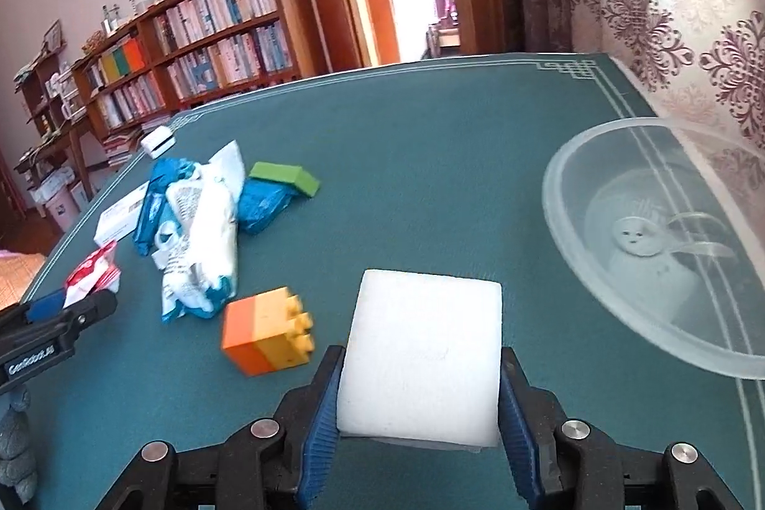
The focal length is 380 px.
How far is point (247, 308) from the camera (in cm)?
19.5
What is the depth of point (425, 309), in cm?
11.2
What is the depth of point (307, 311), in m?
0.227
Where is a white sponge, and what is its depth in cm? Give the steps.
Location: (423, 356)
Opposite edges: (345, 352), (500, 365)
Size in the image = √((500 - 345)² + (365 - 352)²) = 156 px
True size ≈ 4.4 cm
Depth = focal length · true size / size in the image = 380 · 4.4 / 156 = 10.7 cm
